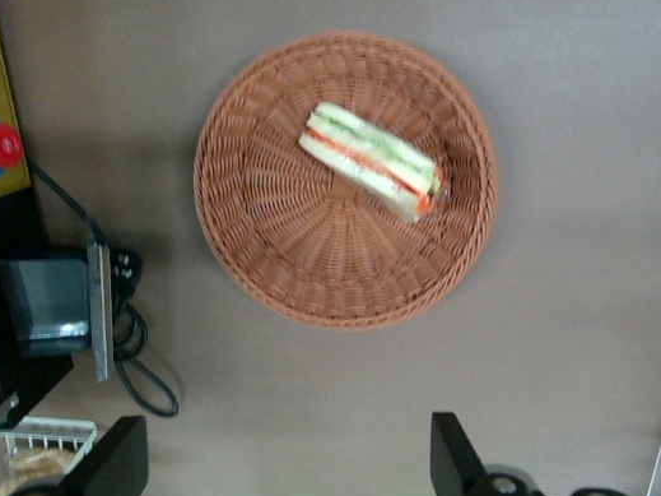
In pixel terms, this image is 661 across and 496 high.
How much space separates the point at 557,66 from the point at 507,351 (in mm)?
322

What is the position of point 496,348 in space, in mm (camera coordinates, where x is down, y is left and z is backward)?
(120, -198, -581)

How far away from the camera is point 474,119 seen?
44.3 cm

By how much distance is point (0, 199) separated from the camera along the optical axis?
0.498m

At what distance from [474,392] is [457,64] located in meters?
0.384

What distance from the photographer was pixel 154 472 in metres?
0.681

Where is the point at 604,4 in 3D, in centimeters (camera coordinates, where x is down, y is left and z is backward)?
(-23.3, -26.2, -44.9)

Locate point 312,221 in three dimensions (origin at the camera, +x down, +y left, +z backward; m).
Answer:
(-0.029, 0.018, -0.529)

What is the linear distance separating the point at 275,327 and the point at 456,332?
21.4 centimetres

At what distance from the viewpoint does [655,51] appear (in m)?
0.459

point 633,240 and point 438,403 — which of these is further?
point 438,403

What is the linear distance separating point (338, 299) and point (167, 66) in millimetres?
295

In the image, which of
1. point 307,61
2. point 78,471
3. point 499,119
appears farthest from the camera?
point 499,119

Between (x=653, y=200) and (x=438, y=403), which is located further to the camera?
(x=438, y=403)

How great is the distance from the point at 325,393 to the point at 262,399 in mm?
79

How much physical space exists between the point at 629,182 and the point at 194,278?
0.491m

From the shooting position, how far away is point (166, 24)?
0.487 meters

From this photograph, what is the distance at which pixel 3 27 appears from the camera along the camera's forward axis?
500 millimetres

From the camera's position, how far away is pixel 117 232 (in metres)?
0.565

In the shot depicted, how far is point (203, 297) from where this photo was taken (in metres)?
0.585

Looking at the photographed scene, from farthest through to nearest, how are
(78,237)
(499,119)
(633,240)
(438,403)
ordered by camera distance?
(438,403) > (78,237) > (633,240) > (499,119)

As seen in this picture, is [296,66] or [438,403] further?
[438,403]

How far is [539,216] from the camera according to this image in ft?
1.718
